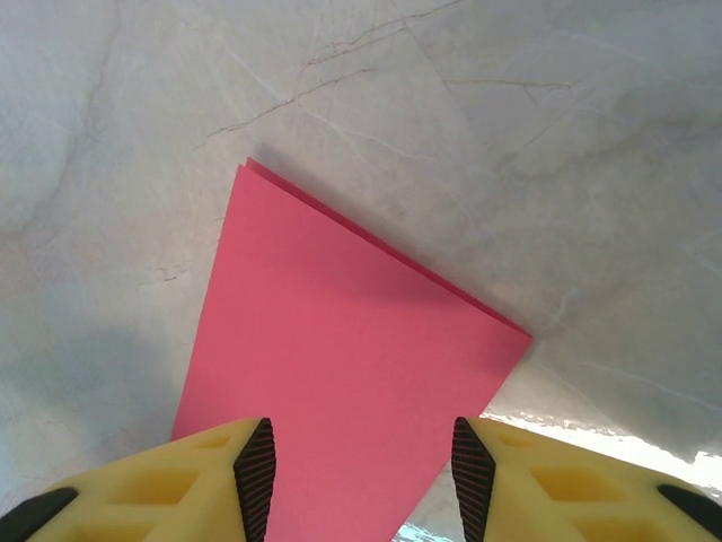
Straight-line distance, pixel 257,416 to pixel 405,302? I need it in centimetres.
8

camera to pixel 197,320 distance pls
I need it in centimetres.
17

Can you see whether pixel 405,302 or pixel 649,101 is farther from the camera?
pixel 405,302

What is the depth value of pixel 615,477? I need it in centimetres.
6

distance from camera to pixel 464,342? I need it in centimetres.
11

